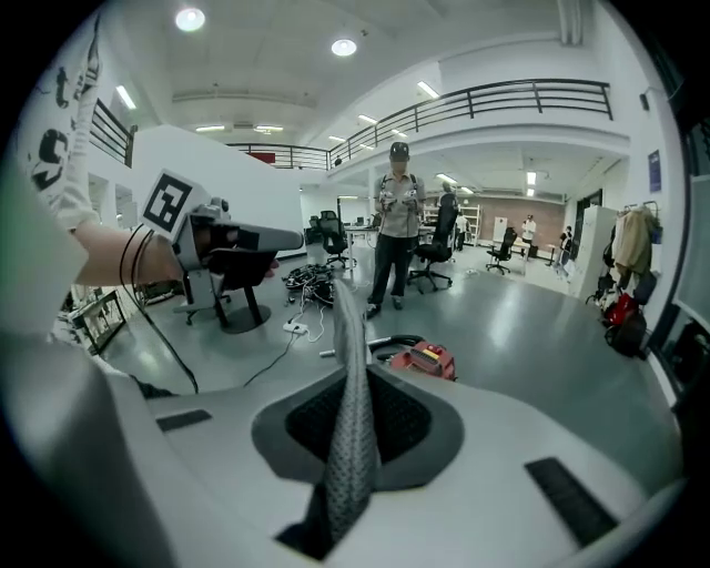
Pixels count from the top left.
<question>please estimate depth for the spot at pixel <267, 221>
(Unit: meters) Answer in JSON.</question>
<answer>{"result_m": 3.52}</answer>
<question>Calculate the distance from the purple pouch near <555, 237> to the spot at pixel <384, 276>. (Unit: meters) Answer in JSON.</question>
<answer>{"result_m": null}</answer>
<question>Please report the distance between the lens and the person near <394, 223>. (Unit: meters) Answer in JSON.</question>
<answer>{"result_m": 1.41}</answer>
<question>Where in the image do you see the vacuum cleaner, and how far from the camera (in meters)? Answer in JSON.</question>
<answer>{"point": [427, 357], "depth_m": 0.52}</answer>
